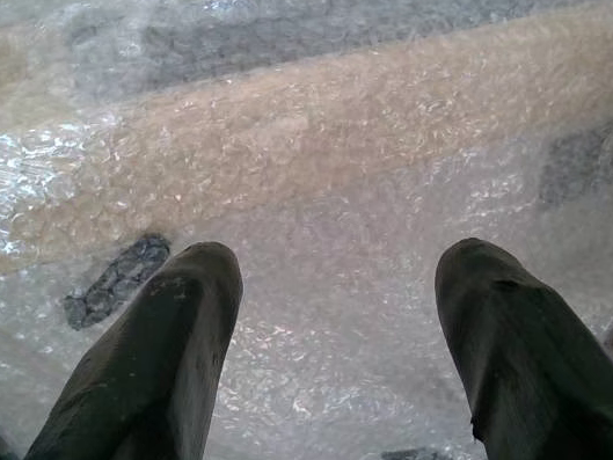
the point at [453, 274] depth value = 9.4 centimeters
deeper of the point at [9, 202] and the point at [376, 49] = The point at [376, 49]
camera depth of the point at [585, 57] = 25.4 centimeters
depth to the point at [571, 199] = 28.6 centimeters
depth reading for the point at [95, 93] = 18.8 centimeters
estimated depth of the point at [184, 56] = 19.8 centimeters
